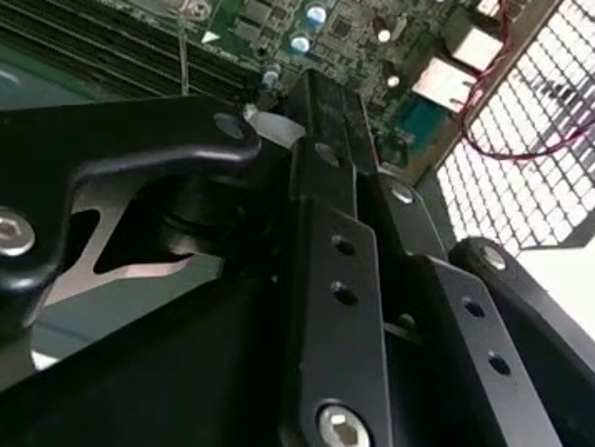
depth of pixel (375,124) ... 0.309 metres
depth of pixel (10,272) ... 0.068 metres
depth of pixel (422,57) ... 0.276 metres
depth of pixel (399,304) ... 0.102 metres
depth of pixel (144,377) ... 0.069 metres
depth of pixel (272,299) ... 0.087 metres
